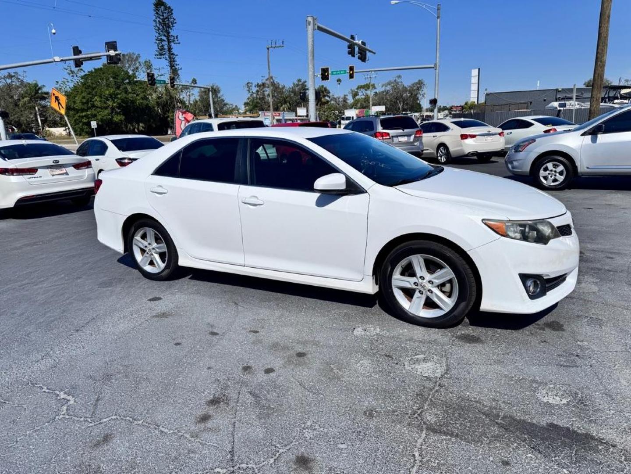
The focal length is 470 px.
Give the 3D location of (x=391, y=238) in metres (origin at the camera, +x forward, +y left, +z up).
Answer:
(3.76, -0.61, -0.01)

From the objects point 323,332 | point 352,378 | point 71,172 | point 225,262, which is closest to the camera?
point 352,378

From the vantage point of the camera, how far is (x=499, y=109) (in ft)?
167

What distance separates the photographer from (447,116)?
59.1 m

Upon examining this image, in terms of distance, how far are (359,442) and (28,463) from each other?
5.87 ft

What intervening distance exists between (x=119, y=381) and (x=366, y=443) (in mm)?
1807

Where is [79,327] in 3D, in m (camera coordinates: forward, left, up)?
(4.21, 2.12, -0.81)

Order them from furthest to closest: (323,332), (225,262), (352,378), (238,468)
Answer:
(225,262) → (323,332) → (352,378) → (238,468)

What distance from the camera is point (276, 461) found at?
8.11 feet

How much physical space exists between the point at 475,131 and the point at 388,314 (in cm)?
1273

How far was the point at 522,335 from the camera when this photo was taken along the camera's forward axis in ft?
12.1

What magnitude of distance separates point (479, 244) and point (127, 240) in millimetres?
3837

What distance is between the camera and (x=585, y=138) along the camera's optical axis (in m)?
9.29

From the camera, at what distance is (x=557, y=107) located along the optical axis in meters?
35.7

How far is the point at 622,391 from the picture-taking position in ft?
9.59

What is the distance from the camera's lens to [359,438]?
2.62m

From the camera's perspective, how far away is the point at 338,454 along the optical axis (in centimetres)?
251

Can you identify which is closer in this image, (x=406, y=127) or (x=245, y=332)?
(x=245, y=332)

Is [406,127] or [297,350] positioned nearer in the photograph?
[297,350]

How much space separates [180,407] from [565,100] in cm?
5559

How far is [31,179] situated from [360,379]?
27.9 feet

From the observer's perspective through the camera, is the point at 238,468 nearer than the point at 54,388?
Yes

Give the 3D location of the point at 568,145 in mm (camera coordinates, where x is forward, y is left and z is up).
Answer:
(9453, -5110, 1842)
